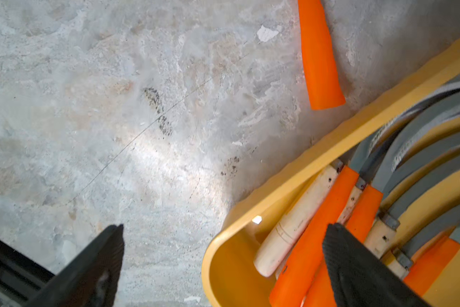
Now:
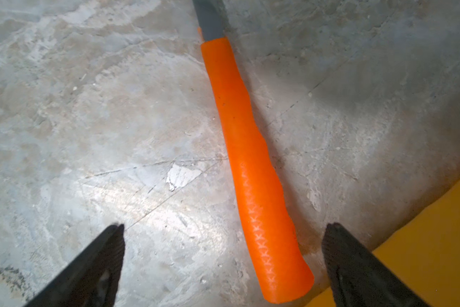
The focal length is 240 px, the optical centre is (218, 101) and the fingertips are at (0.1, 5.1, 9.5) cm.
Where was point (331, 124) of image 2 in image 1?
[367, 5]
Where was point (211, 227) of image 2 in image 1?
[280, 72]
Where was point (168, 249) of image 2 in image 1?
[250, 85]
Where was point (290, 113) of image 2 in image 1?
out of view
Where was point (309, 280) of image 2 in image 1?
[342, 101]
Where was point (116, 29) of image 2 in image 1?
out of view
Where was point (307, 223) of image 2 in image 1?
[344, 74]
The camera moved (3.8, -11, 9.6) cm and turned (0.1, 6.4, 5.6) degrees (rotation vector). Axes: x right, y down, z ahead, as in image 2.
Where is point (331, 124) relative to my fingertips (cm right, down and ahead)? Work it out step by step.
In image 1: (367, 5)
Lens distortion: small, but non-square pixels can throw off triangulation
Depth ≈ 14.6 cm
Right of the camera = (x - centre x) * depth / focal length = (331 - 218) * 14.6 / 240 = 6.9 cm
Down from the camera = (y - centre y) * depth / focal length = (124 - 101) * 14.6 / 240 = 1.4 cm
From the fingertips = (right, down, depth) - fingertips = (6.9, 1.4, 14.6) - (0.1, 5.1, 9.5) = (6.8, -3.7, 5.1) cm
Would the fingertips close on that exact spot? no
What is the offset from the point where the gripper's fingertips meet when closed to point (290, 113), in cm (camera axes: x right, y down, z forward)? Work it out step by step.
In image 1: out of view, so can't triangulate
Depth ≈ 14.5 cm
Right of the camera = (x - centre x) * depth / focal length = (290 - 218) * 14.5 / 240 = 4.3 cm
Down from the camera = (y - centre y) * depth / focal length = (113 - 101) * 14.5 / 240 = 0.7 cm
From the fingertips = (right, down, depth) - fingertips = (4.3, 0.7, 14.5) - (0.1, 5.1, 9.5) = (4.2, -4.4, 5.0) cm
Would the fingertips close on that exact spot? no
